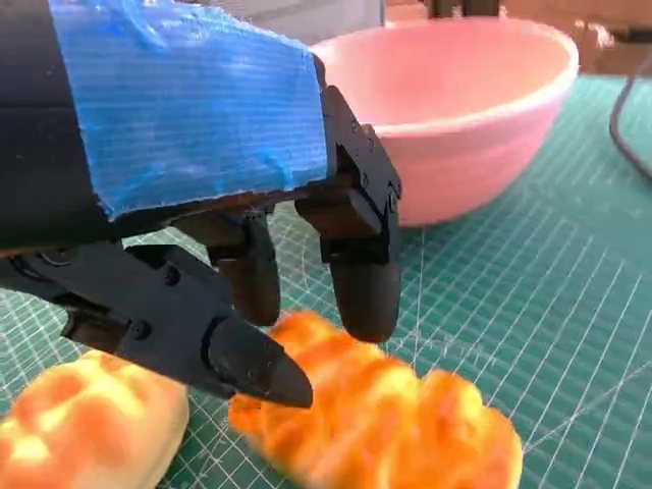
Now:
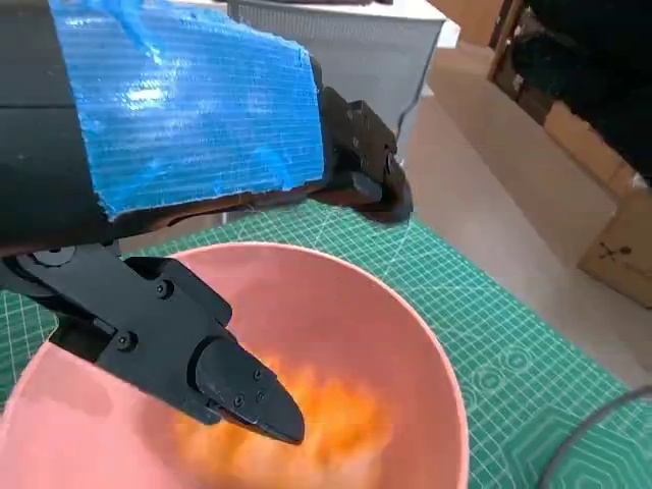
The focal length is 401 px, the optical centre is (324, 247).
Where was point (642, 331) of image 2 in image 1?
out of view
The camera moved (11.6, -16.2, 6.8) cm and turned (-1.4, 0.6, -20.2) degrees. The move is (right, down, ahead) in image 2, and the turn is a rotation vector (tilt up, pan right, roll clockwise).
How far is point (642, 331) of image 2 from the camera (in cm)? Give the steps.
Match in image 1: out of view, so can't triangulate
Depth by eye ≈ 135.6 cm
